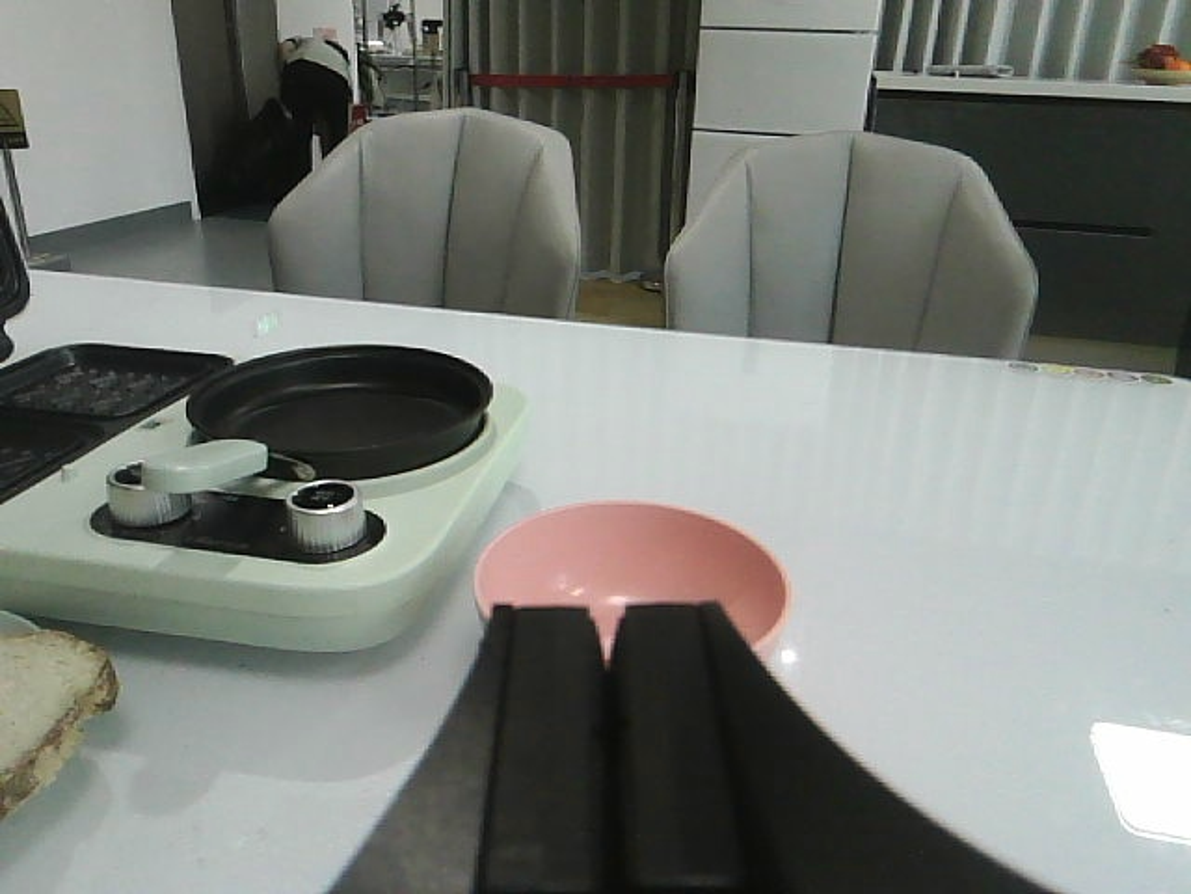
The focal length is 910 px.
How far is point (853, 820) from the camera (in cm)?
7.3
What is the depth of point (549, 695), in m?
0.093
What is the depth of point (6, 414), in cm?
52.9
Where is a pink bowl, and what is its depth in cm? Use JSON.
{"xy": [605, 557], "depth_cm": 43.6}
